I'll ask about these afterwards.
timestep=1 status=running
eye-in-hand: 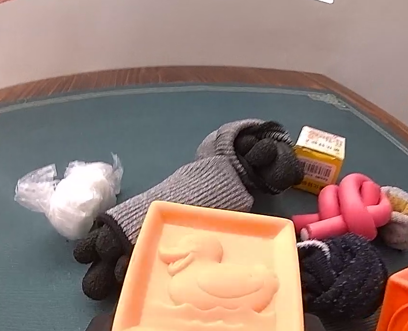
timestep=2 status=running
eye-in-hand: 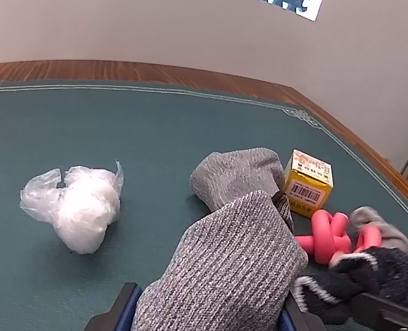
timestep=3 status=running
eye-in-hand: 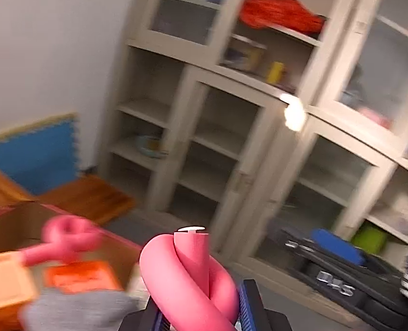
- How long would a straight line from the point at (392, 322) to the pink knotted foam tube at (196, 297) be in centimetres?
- approx. 12.1cm
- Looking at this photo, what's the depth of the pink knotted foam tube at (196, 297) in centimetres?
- approx. 8.5cm
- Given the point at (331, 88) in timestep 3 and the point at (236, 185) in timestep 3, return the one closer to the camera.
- the point at (331, 88) in timestep 3
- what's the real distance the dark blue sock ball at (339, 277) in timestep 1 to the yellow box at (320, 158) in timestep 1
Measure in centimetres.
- approx. 12.5cm
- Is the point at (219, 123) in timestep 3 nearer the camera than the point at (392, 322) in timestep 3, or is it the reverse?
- the point at (392, 322) in timestep 3
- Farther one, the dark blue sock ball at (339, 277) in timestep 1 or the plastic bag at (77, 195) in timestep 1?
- the plastic bag
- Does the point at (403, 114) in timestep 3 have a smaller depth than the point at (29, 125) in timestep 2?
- no
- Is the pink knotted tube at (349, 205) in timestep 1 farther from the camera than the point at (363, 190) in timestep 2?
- no
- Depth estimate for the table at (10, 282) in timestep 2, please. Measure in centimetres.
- approx. 14.8cm
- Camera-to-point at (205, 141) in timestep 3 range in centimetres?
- approx. 138.7cm
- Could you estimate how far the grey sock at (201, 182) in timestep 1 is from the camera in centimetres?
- approx. 18.2cm
